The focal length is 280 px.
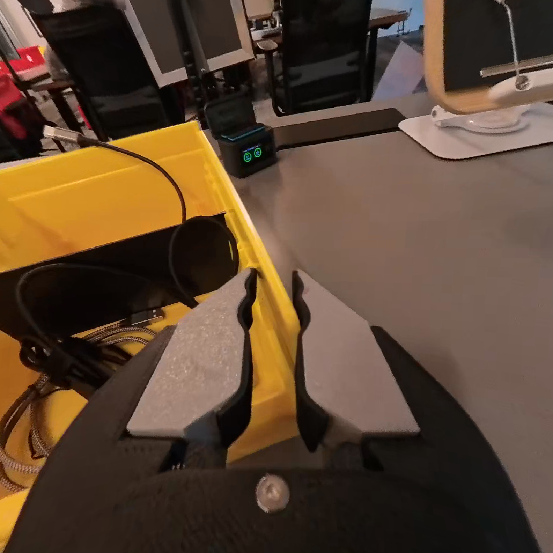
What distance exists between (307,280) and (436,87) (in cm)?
30.2

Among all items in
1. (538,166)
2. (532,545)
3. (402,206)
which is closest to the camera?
(532,545)

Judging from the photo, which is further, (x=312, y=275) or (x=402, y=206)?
(x=402, y=206)

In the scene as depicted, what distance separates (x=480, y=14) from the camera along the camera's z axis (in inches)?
11.25

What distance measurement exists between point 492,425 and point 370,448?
15.2 centimetres

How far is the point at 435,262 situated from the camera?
257mm

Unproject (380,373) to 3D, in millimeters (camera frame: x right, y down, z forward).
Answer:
(29, 27, 76)

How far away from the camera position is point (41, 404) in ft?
0.649

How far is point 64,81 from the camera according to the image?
76.20 inches

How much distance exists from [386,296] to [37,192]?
0.344 meters

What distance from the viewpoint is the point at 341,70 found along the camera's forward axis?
1.667 metres

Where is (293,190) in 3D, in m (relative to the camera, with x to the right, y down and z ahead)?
(0.023, -0.113, 0.388)

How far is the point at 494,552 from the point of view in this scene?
4.1cm

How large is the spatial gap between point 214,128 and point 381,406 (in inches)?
17.43

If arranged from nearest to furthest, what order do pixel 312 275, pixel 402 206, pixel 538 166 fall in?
pixel 312 275 < pixel 402 206 < pixel 538 166

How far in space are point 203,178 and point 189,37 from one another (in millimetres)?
511

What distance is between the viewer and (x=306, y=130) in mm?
540

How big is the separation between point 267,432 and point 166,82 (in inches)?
32.07

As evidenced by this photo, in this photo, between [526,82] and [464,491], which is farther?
[526,82]

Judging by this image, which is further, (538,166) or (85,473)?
(538,166)

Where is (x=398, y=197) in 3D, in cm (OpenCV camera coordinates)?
(14.4, -9.1, 34.1)

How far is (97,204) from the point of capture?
30.6 centimetres

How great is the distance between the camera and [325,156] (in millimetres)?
449
